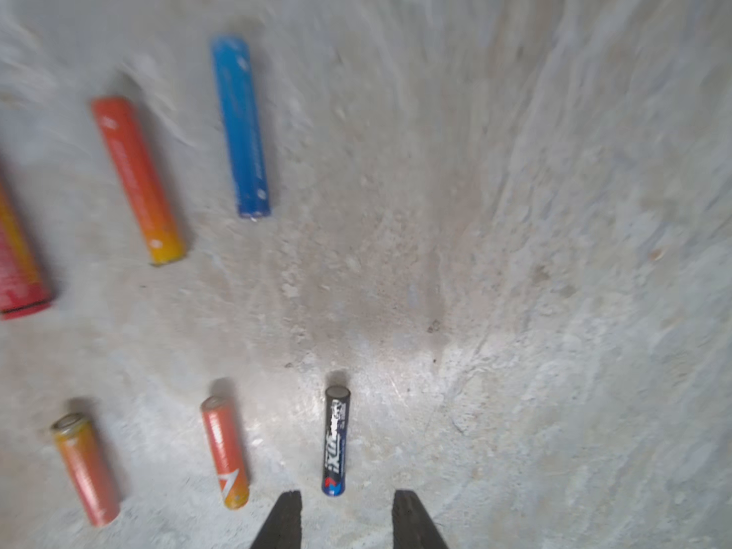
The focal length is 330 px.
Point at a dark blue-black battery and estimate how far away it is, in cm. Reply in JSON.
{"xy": [336, 395], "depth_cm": 12.8}
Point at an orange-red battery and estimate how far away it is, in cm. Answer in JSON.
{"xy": [74, 436], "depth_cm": 12.2}
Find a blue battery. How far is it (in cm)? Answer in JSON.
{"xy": [230, 49], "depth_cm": 9.1}
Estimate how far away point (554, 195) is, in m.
0.117
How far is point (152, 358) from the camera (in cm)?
12.4
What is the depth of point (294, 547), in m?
0.080
